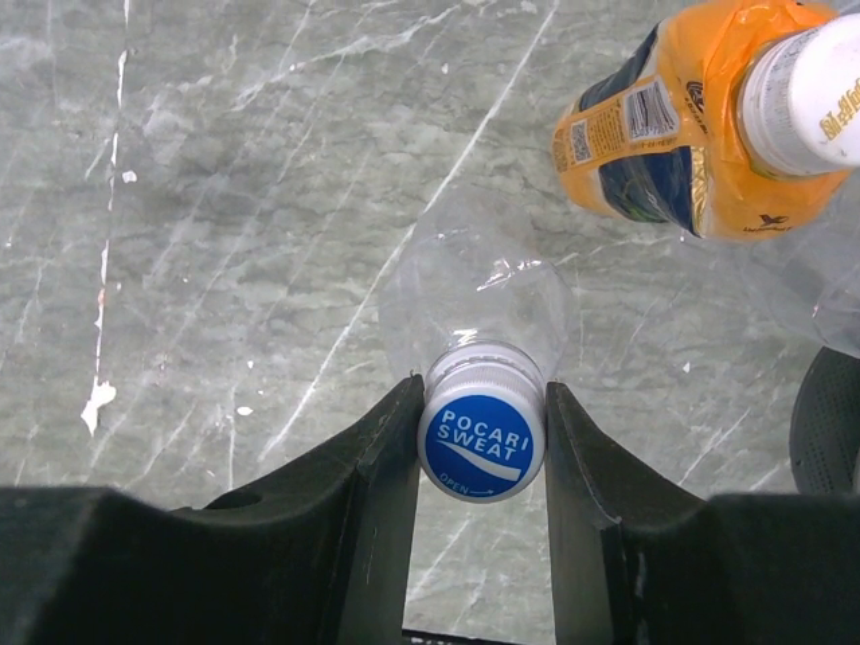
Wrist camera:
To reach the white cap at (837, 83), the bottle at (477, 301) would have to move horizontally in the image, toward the right.
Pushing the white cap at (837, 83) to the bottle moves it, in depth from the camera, farther
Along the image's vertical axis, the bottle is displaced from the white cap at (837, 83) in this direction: down.
